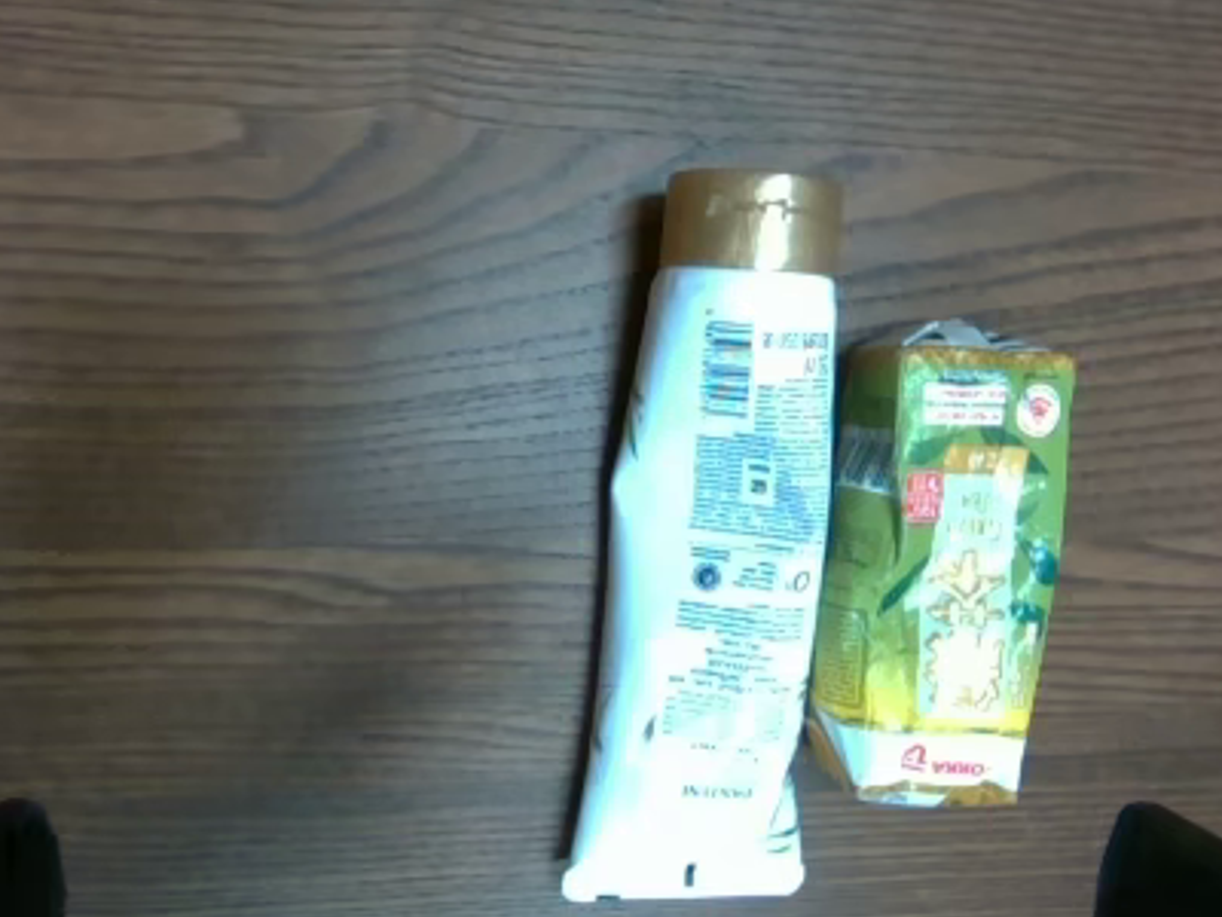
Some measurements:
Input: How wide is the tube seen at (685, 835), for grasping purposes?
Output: Approximately 5.8 cm.
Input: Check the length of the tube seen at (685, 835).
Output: That's around 20.4 cm.
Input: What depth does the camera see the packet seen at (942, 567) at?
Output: Estimated at 26.1 cm.
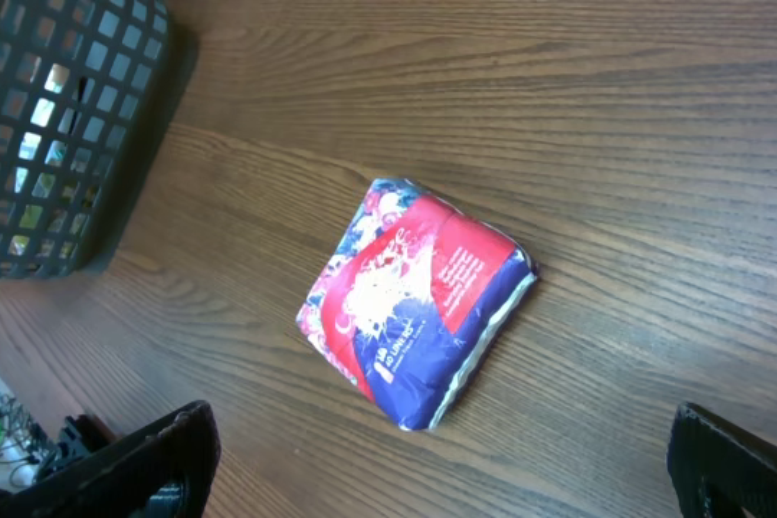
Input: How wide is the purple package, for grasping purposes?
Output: Approximately 12.0 cm.
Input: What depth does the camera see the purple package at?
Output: Estimated at 28.4 cm.
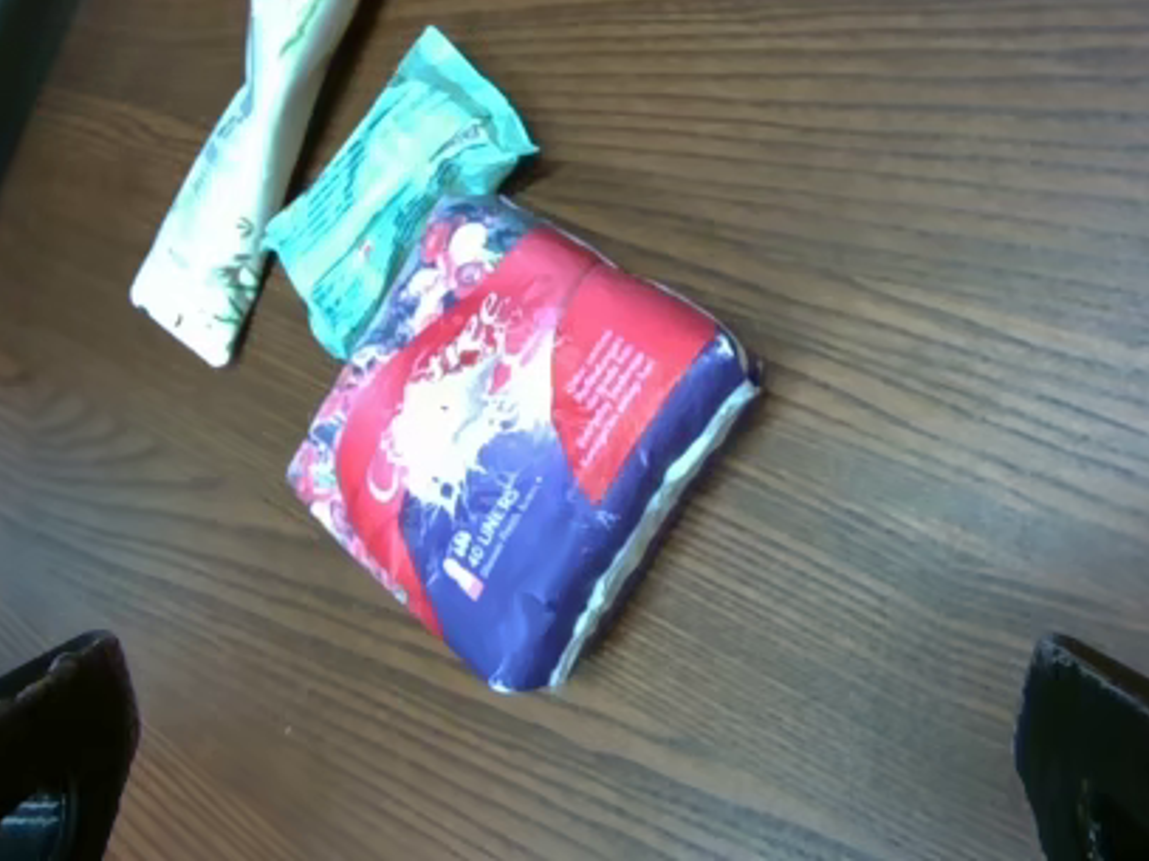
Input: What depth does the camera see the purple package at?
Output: Estimated at 28.4 cm.
